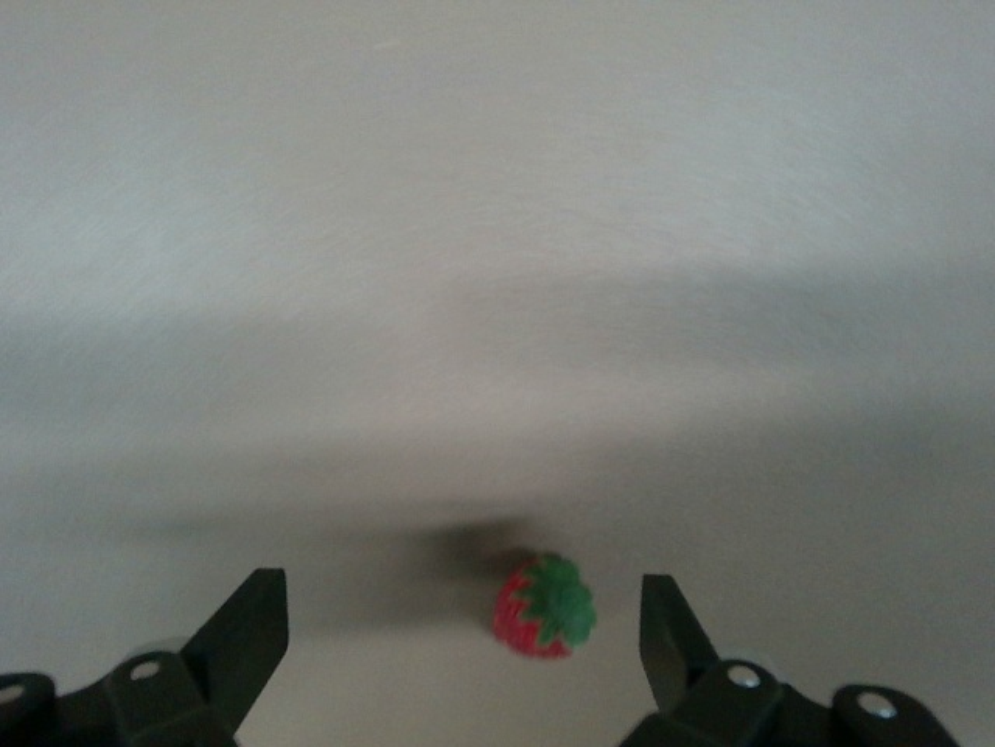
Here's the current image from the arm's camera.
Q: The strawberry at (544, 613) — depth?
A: 180 mm
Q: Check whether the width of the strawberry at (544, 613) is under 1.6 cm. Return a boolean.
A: false
